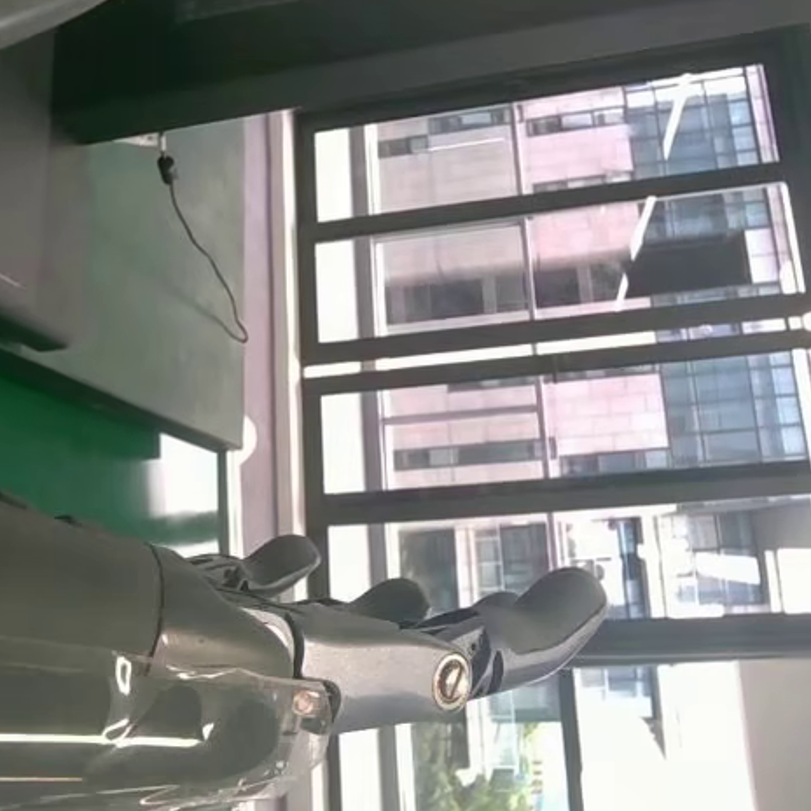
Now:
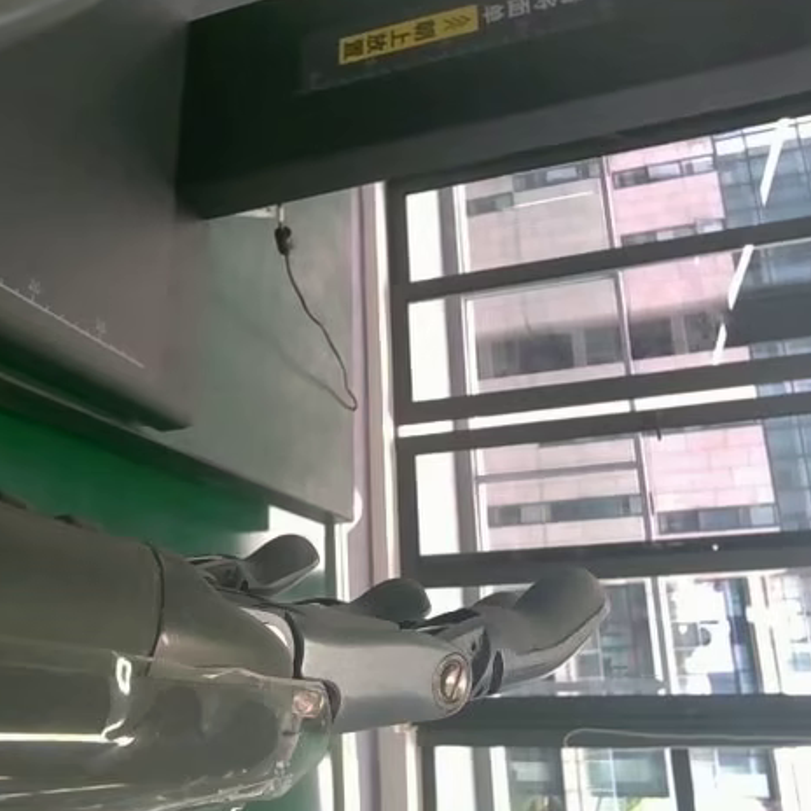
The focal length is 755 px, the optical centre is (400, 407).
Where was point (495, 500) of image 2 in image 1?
[403, 443]
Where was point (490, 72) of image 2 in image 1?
[360, 11]
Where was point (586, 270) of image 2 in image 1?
[494, 215]
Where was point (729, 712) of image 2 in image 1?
[619, 635]
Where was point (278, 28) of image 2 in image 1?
out of view
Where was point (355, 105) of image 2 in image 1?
[231, 36]
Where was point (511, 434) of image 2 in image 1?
[417, 375]
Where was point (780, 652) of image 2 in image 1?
[667, 586]
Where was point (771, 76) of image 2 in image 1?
[612, 31]
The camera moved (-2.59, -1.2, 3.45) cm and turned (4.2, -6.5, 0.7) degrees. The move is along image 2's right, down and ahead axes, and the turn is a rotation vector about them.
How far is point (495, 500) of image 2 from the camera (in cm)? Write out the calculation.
In image 1: (403, 443)
Lens distortion: small
Without the rotation = (403, 443) rotated by (-4.2, 6.5, -0.7) degrees = (490, 499)
Shift in x = 490 − 495 = -5 px, too small to triangulate
Depth ≈ 261.3 cm
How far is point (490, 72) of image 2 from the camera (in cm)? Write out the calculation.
In image 1: (360, 11)
Lens distortion: small
Without the rotation = (360, 11) rotated by (-4.2, 6.5, -0.7) degrees = (441, 79)
Shift in x = 441 − 490 = -49 px
Pixels from centre = 441 − 400 = 41 px
Depth = (focal length × move right − pixels from centre × move ahead) / shift = (755 × (-2.59) − 41 × 3.45) / (-49) = (-1955.45 − 141.45) / (-49) = -2096.9 / (-49) = 42.8 cm
